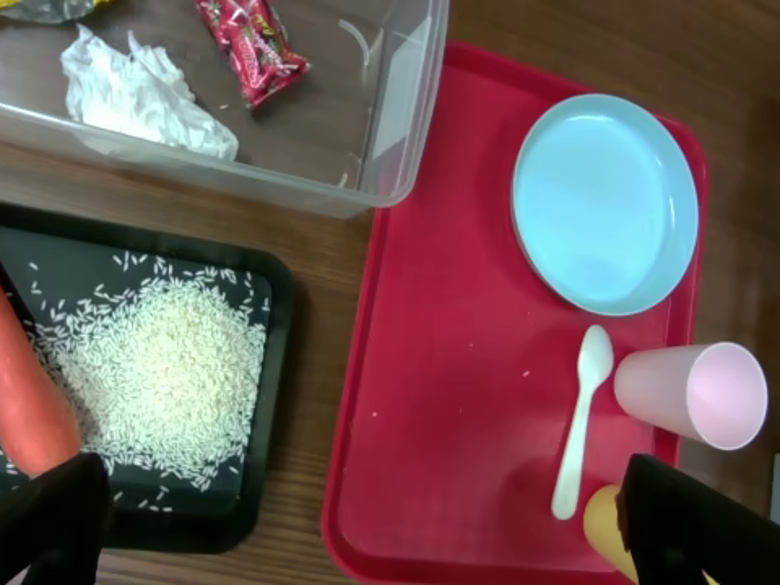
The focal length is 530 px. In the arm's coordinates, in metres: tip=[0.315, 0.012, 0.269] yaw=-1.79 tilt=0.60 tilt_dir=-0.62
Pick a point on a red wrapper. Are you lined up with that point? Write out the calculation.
Red wrapper: pixel (244, 25)
Spot straight below the gripper: (262, 379)
Offset right in the image ≈ -0.022 m
Offset up in the image ≈ 0.235 m
Image right, in the arm's axes = (cos(yaw), sin(yaw)) = (cos(-1.79), sin(-1.79)) = (-0.217, -0.976)
Image up, in the arm's axes = (-sin(yaw), cos(yaw)) = (0.976, -0.217)
Move = offset right × image right + offset up × image up = -0.022 × (-0.217, -0.976) + 0.235 × (0.976, -0.217) = (0.234, -0.030) m
Goal = tip + move = (0.315, 0.012) + (0.234, -0.030) = (0.549, -0.018) m
Length of the move = √(0.234² + (-0.030)²) = 0.236 m
Lined up (within 0.02 m)? 0.236 ≥ 0.02, so no
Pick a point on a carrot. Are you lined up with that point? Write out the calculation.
Carrot: pixel (34, 420)
Spot straight below the gripper: (262, 379)
Offset right in the image ≈ -0.128 m
Offset up in the image ≈ -0.020 m
Image right, in the arm's axes = (cos(yaw), sin(yaw)) = (cos(-1.79), sin(-1.79)) = (-0.217, -0.976)
Image up, in the arm's axes = (-sin(yaw), cos(yaw)) = (0.976, -0.217)
Move = offset right × image right + offset up × image up = -0.128 × (-0.217, -0.976) + (-0.020) × (0.976, -0.217) = (0.008, 0.129) m
Goal = tip + move = (0.315, 0.012) + (0.008, 0.129) = (0.323, 0.141) m
Length of the move = √(0.008² + 0.129²) = 0.129 m
Lined up (within 0.02 m)? 0.129 ≥ 0.02, so no
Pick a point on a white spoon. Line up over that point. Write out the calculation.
White spoon: pixel (598, 351)
Spot straight below the gripper: (262, 379)
Offset right in the image ≈ 0.273 m
Offset up in the image ≈ 0.020 m
Image right, in the arm's axes = (cos(yaw), sin(yaw)) = (cos(-1.79), sin(-1.79)) = (-0.217, -0.976)
Image up, in the arm's axes = (-sin(yaw), cos(yaw)) = (0.976, -0.217)
Move = offset right × image right + offset up × image up = 0.273 × (-0.217, -0.976) + 0.020 × (0.976, -0.217) = (-0.040, -0.271) m
Goal = tip + move = (0.315, 0.012) + (-0.040, -0.271) = (0.275, -0.259) m
Length of the move = √((-0.040)² + (-0.271)²) = 0.274 m
Lined up already (within 0.02 m)? 0.274 ≥ 0.02, so no
